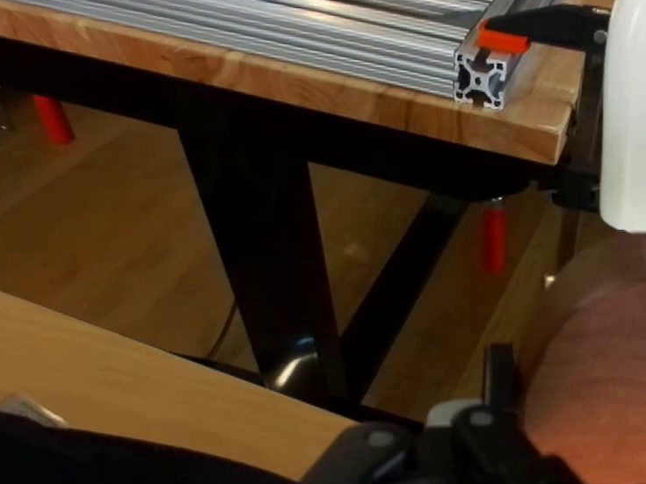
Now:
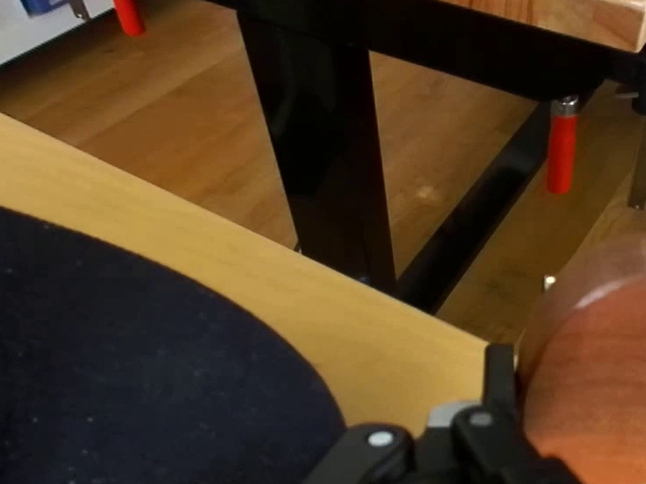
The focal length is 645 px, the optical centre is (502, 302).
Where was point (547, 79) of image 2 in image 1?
[478, 184]
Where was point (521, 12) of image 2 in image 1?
[452, 134]
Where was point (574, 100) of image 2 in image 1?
[501, 197]
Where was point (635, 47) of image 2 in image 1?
[552, 161]
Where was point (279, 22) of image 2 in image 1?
[222, 140]
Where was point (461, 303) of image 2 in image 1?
[402, 355]
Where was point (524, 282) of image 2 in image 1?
[458, 331]
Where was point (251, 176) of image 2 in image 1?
[172, 247]
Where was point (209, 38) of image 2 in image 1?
hidden
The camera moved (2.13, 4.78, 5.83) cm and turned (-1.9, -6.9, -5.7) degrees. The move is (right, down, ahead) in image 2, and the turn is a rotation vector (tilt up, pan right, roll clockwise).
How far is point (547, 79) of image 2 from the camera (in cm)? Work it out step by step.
Same point in image 1: (478, 184)
Lens distortion: small
Corrected for the turn = (478, 184) rotated by (1.9, 6.9, 5.7) degrees = (569, 163)
Parallax in y = 163 - 79 = 84 px
Pixels from centre = 163 - 302 = -139 px
Depth = (focal length * move down - pixels from centre * move ahead) / parallax = (645 * 4.78 - (-139) * 5.83) / 84 = (3083.1 - (-810.37)) / 84 = 3893.47 / 84 = 46.4 cm
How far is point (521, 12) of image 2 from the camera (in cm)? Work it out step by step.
Same point in image 1: (452, 134)
Lens distortion: small
Corrected for the turn = (452, 134) rotated by (1.9, 6.9, 5.7) degrees = (548, 111)
Parallax in y = 111 - 12 = 99 px
Pixels from centre = 111 - 302 = -191 px
Depth = (focal length * move down - pixels from centre * move ahead) / parallax = (645 * 4.78 - (-191) * 5.83) / 99 = (3083.1 - (-1113.53)) / 99 = 4196.63 / 99 = 42.4 cm
